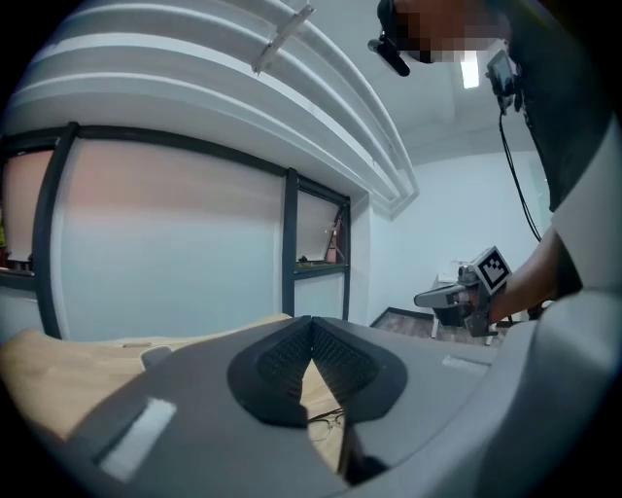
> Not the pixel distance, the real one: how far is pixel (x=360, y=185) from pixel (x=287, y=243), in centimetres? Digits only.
103.1
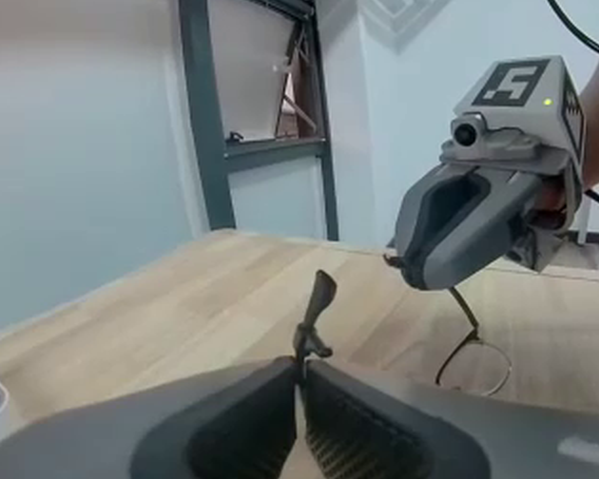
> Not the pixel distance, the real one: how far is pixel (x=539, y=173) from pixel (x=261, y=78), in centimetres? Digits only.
158.4
